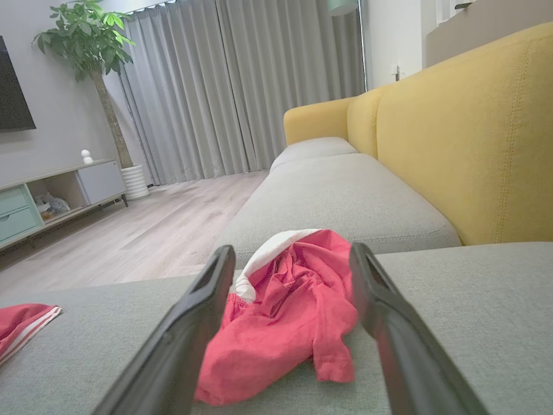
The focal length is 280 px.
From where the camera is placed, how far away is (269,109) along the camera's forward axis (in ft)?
11.68

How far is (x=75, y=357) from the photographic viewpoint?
300 mm

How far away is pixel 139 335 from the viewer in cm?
31.6

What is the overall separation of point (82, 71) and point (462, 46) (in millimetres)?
3351

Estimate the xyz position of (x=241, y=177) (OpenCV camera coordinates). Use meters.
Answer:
(-0.420, -0.349, 3.451)

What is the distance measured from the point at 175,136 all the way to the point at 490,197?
149.28 inches

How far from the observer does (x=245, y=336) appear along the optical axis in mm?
222

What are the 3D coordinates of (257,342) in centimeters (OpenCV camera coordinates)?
(-1.5, 10.5, 21.4)

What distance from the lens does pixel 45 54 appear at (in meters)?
2.69

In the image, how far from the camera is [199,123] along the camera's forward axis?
3.71m

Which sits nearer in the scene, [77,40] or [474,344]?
[474,344]

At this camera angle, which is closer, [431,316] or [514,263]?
[431,316]

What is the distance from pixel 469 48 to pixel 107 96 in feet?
10.82

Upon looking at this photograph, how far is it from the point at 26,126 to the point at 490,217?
3.09 meters

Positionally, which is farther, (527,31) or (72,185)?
(72,185)

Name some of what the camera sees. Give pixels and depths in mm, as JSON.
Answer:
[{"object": "TV cabinet", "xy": [6, 214], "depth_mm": 1838}, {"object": "plant", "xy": [93, 46], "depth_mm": 2865}]

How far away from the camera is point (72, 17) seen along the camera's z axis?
2.73 metres

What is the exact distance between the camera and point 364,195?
0.73 metres
